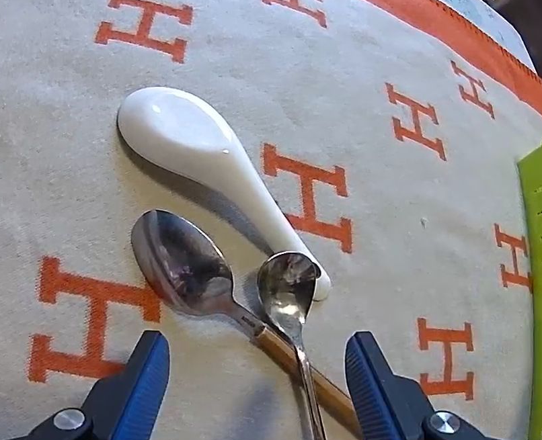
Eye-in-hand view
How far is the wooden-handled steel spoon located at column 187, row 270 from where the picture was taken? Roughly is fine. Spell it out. One hundred forty-six millimetres
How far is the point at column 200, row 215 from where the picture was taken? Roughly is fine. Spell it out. One hundred sixty-six millimetres
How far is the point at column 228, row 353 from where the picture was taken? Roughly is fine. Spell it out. One hundred fifty-one millimetres
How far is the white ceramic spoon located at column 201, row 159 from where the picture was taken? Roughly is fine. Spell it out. One hundred fifty-six millimetres
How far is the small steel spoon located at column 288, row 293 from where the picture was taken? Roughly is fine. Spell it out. One hundred sixty millimetres
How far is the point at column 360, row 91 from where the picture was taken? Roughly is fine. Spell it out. Two hundred thirty-eight millimetres
